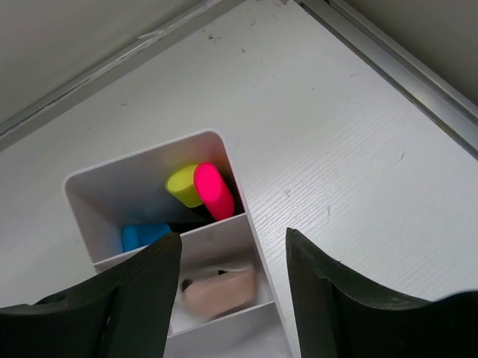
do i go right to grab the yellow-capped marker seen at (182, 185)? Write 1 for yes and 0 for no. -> 0
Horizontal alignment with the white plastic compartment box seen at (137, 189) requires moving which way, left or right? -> The answer is left.
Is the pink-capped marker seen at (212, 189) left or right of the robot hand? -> Pretty sure it's left.
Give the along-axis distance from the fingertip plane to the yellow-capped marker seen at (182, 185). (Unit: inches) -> Approximately 2.1 in.
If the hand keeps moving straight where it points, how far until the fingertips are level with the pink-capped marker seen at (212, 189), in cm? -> Close to 3.5 cm.
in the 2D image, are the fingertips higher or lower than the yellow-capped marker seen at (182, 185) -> The fingertips are lower in the 2D image.
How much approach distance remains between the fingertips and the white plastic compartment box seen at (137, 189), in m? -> 0.055 m forward.
